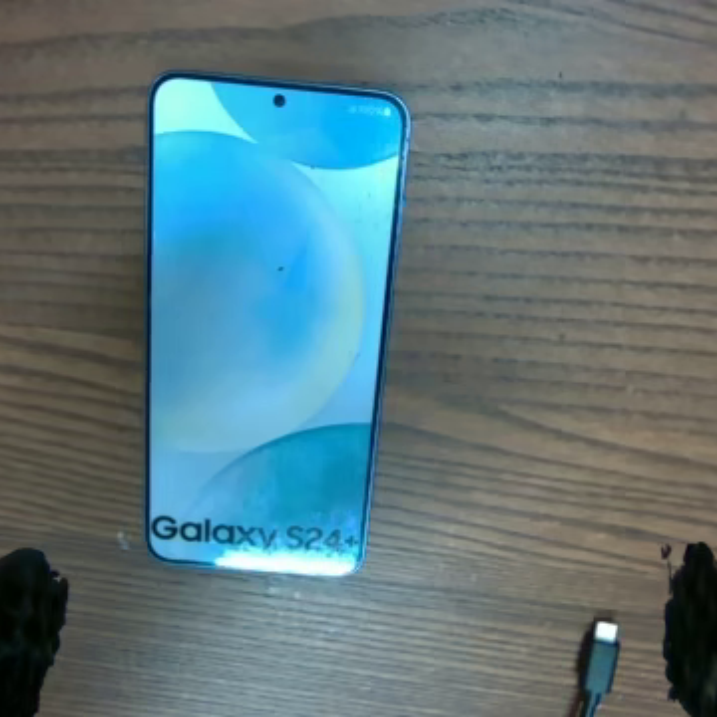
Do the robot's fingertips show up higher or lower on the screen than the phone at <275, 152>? lower
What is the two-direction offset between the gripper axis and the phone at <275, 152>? left: 27 millimeters and up: 44 millimeters
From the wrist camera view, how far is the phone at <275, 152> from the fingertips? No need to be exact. 133 millimeters
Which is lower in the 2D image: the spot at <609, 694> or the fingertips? the spot at <609, 694>
